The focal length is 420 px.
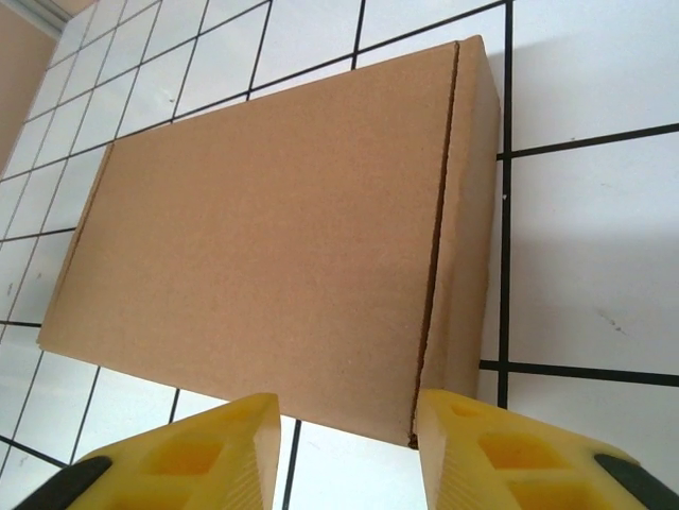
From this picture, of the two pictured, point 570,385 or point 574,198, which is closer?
point 570,385

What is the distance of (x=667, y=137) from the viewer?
0.552 feet

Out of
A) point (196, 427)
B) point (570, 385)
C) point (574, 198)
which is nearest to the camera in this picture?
point (196, 427)

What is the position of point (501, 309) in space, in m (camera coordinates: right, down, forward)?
(0.070, 0.022, 0.181)

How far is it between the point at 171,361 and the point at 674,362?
209 millimetres

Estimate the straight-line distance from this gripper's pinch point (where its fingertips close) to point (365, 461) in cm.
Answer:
11.4

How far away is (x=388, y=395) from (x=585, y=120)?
0.152 meters

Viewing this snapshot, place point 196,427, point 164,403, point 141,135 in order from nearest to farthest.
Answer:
point 196,427
point 164,403
point 141,135

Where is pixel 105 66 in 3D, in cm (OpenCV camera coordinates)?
(-29.9, -24.7, 53.1)

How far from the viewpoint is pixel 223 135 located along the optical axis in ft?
0.795

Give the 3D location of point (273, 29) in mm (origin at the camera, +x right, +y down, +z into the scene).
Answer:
(-56, -194, 351)

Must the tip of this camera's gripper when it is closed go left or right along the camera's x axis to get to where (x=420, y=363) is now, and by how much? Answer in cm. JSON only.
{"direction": "right", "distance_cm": 2.5}

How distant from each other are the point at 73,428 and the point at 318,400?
0.868 feet

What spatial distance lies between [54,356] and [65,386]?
0.040 meters

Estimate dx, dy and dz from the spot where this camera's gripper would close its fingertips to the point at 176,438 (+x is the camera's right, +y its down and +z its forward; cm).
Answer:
(-3.0, -0.4, -2.2)

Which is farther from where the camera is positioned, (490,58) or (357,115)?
(490,58)

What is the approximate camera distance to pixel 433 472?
8.0 centimetres

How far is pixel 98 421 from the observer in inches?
11.92

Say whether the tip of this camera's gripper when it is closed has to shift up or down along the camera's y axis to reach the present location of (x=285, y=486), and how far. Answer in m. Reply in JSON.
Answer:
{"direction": "down", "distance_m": 0.078}

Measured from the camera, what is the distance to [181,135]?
0.879ft

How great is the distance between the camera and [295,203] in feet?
0.634

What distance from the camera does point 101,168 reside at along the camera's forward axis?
1.040 feet

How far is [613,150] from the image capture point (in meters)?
0.178

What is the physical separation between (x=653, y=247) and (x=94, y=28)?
28.85 inches

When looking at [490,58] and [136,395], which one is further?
[136,395]

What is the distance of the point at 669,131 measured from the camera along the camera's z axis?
0.554 ft

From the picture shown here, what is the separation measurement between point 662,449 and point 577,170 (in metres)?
0.112
